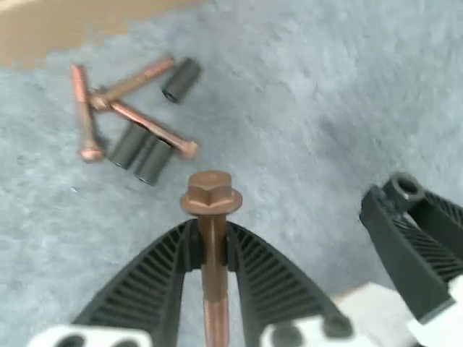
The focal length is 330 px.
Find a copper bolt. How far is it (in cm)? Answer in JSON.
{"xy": [90, 152], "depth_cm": 24.4}
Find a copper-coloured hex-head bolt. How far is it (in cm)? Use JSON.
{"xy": [102, 99], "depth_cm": 24.8}
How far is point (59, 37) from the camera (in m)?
0.234
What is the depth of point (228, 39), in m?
0.291
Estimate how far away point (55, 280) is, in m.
0.246
